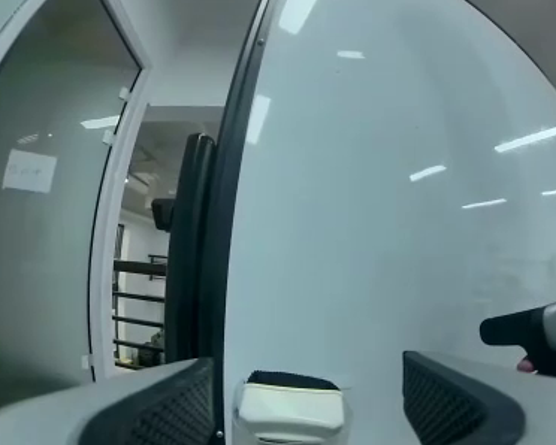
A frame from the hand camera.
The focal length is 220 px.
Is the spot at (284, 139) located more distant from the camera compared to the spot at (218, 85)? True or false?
false
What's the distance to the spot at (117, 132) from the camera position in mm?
1320 mm
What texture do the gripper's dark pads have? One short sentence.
They have a fine grid-like texture.
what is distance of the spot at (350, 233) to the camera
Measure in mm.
172 mm
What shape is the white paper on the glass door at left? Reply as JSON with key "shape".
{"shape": "rectangle"}
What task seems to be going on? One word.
Erasing
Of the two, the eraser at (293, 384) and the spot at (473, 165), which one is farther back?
the spot at (473, 165)
